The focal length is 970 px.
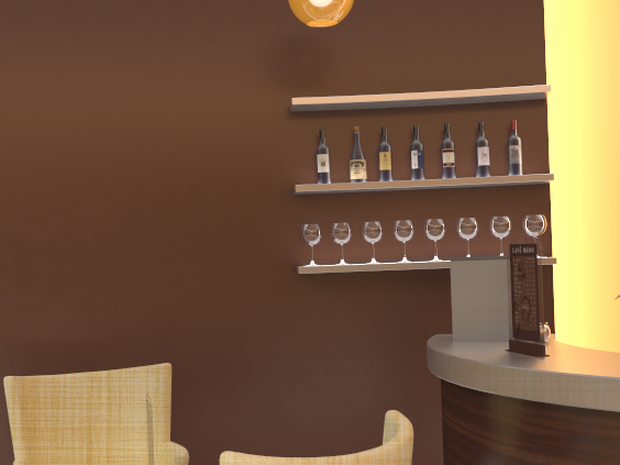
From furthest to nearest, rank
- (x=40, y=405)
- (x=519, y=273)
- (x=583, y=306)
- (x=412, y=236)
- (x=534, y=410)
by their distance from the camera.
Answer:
(x=583, y=306), (x=412, y=236), (x=40, y=405), (x=519, y=273), (x=534, y=410)

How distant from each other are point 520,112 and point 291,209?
51.7 inches

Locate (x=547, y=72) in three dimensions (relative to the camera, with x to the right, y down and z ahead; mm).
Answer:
(1433, -965, 5962)

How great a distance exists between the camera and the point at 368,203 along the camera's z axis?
5.27 meters

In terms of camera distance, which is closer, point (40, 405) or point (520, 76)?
point (40, 405)

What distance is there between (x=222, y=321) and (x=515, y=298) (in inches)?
80.9

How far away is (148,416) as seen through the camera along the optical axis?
3351mm

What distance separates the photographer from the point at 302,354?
17.2 ft

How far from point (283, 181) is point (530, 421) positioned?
2450 mm

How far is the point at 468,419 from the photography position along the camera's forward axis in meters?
3.49

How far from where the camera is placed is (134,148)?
5.14 m

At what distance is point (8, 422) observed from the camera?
4.93m

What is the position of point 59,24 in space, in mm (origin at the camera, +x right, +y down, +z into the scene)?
(-1300, -1078, 5066)

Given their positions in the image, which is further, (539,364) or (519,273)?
(519,273)

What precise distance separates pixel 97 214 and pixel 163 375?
1169 millimetres

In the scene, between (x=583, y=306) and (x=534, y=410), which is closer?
(x=534, y=410)

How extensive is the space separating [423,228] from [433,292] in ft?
1.25

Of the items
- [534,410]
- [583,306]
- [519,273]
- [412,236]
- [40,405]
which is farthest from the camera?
[583,306]

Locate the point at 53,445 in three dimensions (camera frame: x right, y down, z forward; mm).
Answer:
(-1122, 932, 4199)

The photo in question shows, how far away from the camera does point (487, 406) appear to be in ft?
11.0

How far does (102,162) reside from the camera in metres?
5.10

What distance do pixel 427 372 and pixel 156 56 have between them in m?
2.22

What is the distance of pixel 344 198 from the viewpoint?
208 inches
